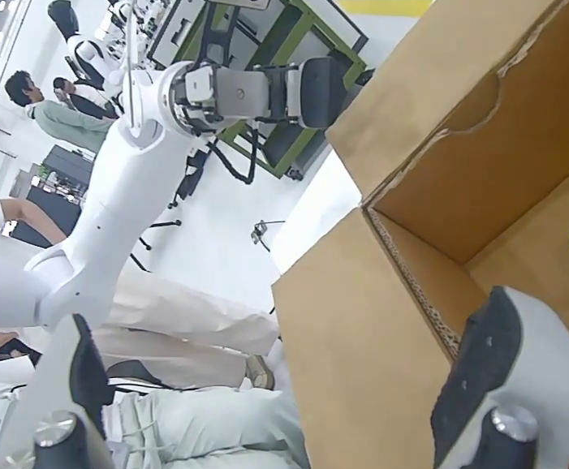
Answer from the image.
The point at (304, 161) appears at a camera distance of 199.7 cm.
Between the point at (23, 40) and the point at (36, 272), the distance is 634.7 cm.
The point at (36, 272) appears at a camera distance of 49.8 cm.
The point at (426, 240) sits 38.8 cm from the camera.
